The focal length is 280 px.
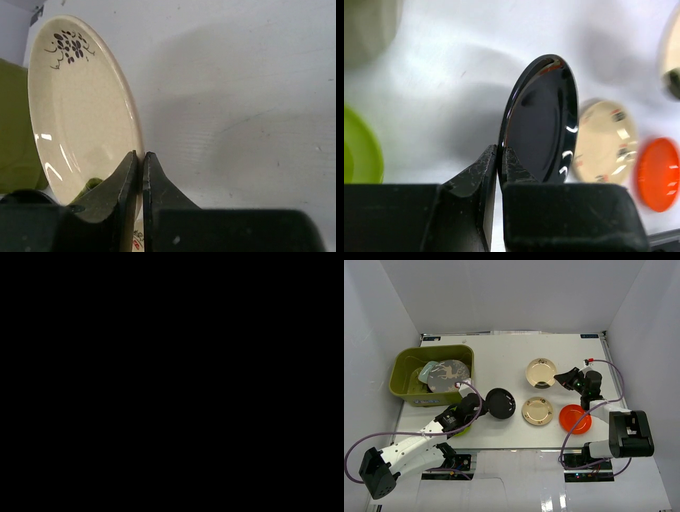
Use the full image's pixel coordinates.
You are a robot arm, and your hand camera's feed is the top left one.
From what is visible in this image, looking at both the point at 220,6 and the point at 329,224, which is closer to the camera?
the point at 329,224

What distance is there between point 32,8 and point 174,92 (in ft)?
2.456

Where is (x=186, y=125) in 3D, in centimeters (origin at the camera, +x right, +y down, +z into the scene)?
(1.8, 0.0, 28.2)

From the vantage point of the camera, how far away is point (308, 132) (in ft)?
0.648

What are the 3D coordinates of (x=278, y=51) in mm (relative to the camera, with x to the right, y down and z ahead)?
(88, -59, 224)

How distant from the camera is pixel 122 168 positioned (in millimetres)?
115

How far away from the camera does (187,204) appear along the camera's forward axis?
0.269 feet

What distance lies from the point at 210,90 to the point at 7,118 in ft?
1.173

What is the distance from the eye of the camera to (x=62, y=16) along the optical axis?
16.9cm

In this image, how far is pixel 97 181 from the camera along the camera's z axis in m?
0.200

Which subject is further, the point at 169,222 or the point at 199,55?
the point at 199,55

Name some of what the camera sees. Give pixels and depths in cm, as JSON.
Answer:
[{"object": "cream plate", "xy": [76, 117], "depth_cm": 20.9}]

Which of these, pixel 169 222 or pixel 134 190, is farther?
pixel 134 190

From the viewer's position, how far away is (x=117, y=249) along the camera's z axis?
0.052m

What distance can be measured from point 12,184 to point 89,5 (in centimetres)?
35.4

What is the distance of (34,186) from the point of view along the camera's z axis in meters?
0.487

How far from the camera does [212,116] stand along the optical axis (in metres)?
0.260

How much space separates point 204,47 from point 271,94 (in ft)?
0.308
